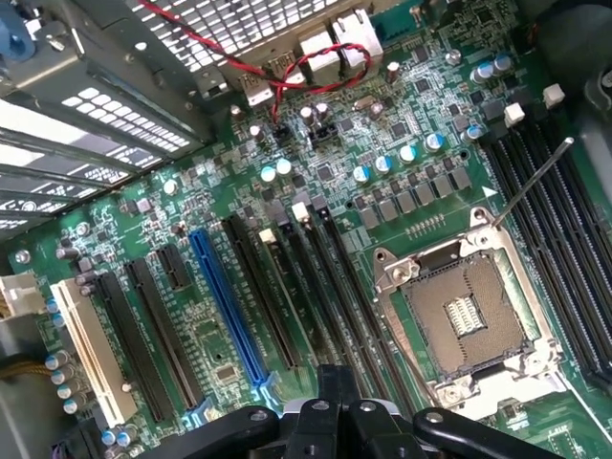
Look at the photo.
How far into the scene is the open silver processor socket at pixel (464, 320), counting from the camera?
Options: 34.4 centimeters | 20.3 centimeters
20.3 centimeters
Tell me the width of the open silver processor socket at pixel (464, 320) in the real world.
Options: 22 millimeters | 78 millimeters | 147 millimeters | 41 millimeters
78 millimeters
